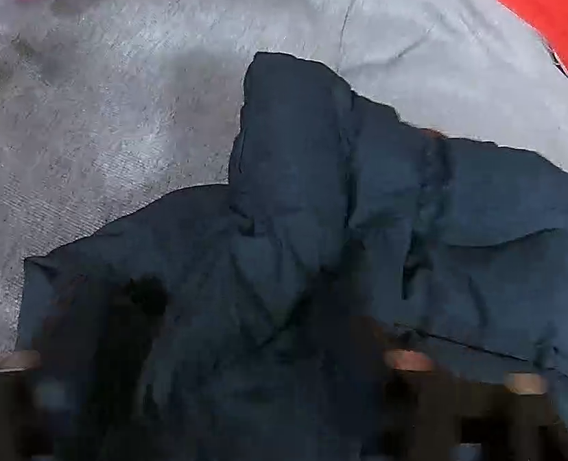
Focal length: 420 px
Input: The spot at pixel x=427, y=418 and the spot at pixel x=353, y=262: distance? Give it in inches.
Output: Estimated: 3.0 inches.
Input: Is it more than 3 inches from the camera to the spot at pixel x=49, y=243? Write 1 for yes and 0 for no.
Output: 1
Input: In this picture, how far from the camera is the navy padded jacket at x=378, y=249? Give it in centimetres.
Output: Maybe 14.4 centimetres.
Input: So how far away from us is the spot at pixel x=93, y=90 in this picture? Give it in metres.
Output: It's about 0.170 metres away.
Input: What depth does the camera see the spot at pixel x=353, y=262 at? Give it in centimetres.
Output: Depth: 13.9 centimetres.
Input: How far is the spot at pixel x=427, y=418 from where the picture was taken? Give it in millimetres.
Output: About 66 millimetres from the camera.
